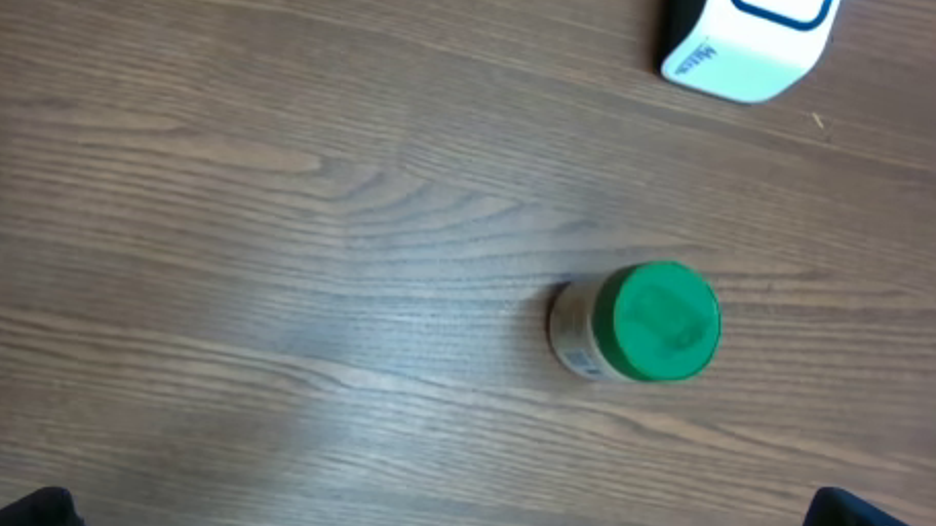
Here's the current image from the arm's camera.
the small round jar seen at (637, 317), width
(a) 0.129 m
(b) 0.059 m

(b) 0.059 m

